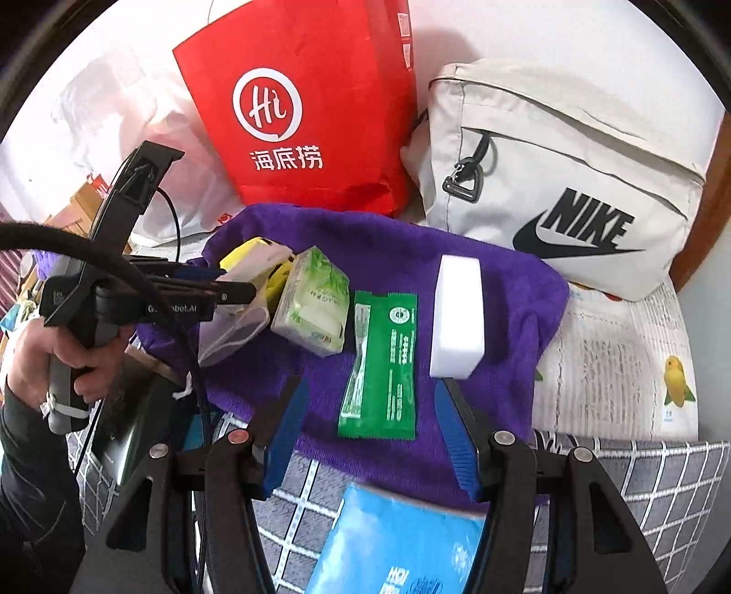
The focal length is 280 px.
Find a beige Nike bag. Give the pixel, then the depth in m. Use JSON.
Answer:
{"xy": [562, 183], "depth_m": 0.174}

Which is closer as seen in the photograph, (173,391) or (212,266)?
(173,391)

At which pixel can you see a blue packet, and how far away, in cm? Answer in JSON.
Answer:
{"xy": [402, 539], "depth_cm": 10.7}

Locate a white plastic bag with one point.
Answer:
(114, 124)

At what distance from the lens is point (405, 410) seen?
0.19 meters

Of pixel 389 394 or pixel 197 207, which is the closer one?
pixel 389 394

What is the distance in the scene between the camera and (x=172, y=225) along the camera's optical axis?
0.31m

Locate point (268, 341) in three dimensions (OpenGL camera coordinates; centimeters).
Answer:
(-9.2, -2.7, -23.9)

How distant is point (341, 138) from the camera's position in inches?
8.69

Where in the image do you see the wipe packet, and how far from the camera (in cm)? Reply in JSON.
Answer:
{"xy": [384, 366], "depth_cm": 21.2}

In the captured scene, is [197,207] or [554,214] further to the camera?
[197,207]

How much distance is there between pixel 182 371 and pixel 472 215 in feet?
0.93

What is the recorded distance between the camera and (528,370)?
17.2 centimetres

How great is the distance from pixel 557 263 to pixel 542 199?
6.5 centimetres

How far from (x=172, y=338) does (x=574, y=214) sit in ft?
1.26

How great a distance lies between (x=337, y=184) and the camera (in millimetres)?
268

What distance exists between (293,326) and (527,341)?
169 mm

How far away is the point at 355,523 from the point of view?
0.12m

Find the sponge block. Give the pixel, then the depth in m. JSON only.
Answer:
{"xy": [457, 315], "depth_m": 0.178}

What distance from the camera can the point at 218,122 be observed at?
23.0 centimetres

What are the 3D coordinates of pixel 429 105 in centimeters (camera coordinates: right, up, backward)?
(5.4, 19.3, -21.0)

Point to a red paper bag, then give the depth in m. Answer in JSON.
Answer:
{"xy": [311, 114], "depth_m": 0.205}

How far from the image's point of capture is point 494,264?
0.23m
